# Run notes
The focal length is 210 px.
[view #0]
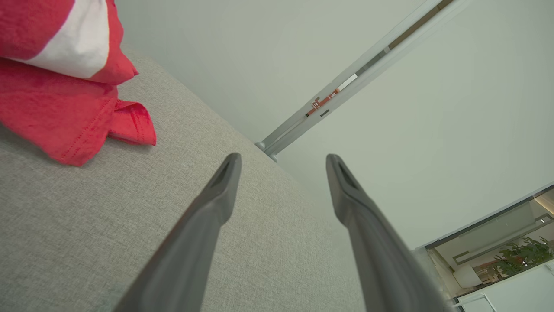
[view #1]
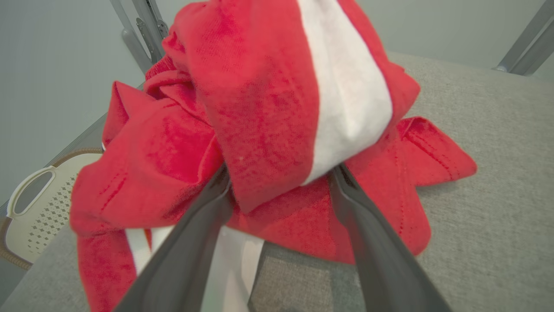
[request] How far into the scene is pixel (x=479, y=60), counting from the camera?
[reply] 47cm.
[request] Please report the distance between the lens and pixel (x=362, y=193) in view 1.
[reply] 8cm.
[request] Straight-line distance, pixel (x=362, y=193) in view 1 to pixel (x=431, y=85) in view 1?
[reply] 21cm.
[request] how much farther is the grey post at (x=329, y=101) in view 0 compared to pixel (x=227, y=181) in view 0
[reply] 61cm.
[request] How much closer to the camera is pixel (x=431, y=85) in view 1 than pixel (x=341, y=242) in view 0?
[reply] 26cm.
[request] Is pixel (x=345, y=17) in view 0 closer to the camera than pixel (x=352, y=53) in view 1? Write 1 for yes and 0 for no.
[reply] 0
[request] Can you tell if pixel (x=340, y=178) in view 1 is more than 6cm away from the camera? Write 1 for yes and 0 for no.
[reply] 1
